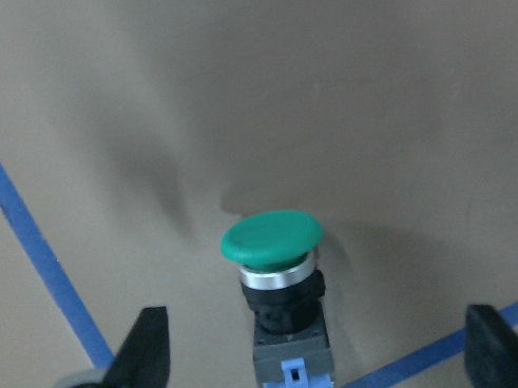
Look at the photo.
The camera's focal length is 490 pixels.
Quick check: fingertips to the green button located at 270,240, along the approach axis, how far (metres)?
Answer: 0.015 metres.
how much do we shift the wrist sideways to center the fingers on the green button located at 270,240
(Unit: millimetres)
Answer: Left 16 millimetres.
